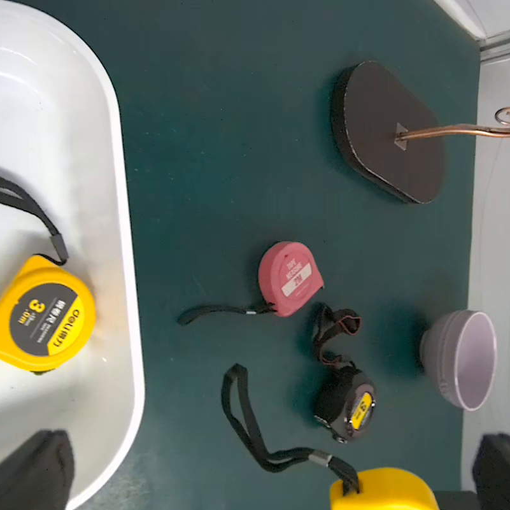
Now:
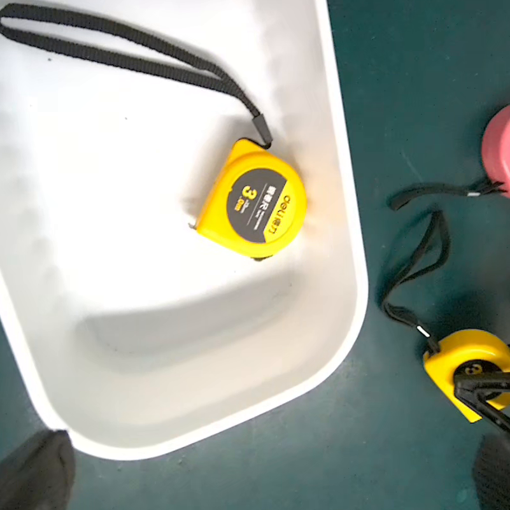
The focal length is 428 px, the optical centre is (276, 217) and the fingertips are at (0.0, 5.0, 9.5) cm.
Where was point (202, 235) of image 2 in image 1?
out of view
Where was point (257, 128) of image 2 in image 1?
[54, 245]
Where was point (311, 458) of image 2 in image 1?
out of view
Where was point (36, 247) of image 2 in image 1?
out of view
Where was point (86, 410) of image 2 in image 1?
out of view
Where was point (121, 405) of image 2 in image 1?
out of view
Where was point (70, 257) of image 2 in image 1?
out of view
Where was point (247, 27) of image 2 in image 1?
[55, 158]
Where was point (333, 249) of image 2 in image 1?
[117, 360]
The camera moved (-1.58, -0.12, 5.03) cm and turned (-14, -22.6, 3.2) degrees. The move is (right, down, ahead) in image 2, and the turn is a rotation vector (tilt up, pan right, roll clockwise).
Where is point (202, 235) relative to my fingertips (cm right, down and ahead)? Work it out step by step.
Same point in image 1: out of view, so can't triangulate
Estimated depth ≈ 23.4 cm
Right of the camera = (x - centre x) · depth / focal length = (202 - 276) · 23.4 / 428 = -4.0 cm
Down from the camera = (y - centre y) · depth / focal length = (235 - 217) · 23.4 / 428 = 1.0 cm
From the fingertips = (right, down, depth) - fingertips = (-4.0, 1.0, 23.4) - (0.0, 5.0, 9.5) = (-4.0, -4.0, 13.9) cm
Would closing now pinch that exact spot? no
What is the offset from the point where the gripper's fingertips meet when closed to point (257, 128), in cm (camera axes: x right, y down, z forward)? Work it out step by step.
Same point in image 1: (54, 245)
Lens distortion: small, but non-square pixels can throw off triangulation
Estimated depth ≈ 24.5 cm
Right of the camera ≈ -1.1 cm
Down from the camera ≈ -4.8 cm
From the fingertips = (right, down, depth) - fingertips = (-1.1, -4.8, 24.5) - (0.0, 5.0, 9.5) = (-1.1, -9.8, 15.0) cm
Would closing now pinch that exact spot? no
